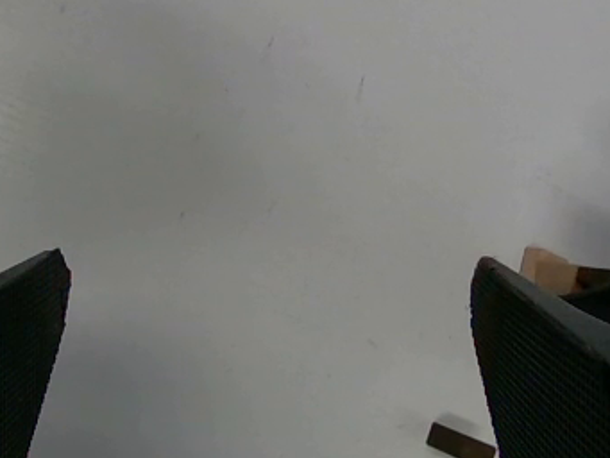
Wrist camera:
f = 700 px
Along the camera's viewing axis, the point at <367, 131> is 41.9cm out.
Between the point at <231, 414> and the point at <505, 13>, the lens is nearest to the point at <231, 414>.
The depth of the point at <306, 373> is 40.4cm.
